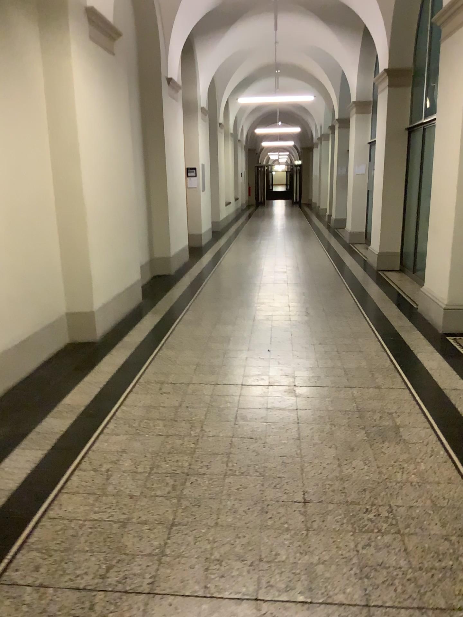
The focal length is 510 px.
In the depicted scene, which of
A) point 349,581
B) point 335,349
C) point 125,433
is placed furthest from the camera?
point 335,349

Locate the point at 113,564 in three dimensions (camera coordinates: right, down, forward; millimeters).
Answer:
(-473, 1059, 2074)

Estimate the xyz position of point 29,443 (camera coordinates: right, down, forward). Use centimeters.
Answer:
(-118, 83, 301)

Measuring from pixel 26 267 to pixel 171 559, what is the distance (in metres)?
2.78

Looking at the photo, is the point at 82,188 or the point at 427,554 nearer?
the point at 427,554

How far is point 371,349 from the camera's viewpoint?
178 inches

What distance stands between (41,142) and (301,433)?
319 centimetres

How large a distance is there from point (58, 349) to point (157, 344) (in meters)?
0.90

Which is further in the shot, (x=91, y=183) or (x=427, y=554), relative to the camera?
(x=91, y=183)

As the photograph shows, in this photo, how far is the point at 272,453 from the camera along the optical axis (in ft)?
9.47

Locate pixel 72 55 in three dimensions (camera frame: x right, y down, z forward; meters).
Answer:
(-1.38, -2.15, 4.48)

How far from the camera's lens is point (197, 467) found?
2746 millimetres

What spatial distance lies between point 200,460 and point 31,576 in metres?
1.03

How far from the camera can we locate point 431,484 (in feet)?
8.46

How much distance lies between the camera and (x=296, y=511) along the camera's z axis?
7.82ft

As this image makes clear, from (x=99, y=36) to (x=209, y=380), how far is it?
342cm

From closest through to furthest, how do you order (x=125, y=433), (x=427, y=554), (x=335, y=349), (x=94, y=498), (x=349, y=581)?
(x=349, y=581), (x=427, y=554), (x=94, y=498), (x=125, y=433), (x=335, y=349)

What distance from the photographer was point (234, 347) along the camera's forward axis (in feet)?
15.2

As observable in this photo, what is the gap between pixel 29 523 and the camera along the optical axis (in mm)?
2316

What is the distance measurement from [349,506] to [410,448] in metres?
0.68

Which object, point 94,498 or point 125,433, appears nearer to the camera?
point 94,498

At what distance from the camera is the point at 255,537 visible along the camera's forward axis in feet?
7.26

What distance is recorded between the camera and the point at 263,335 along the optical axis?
4.96 metres
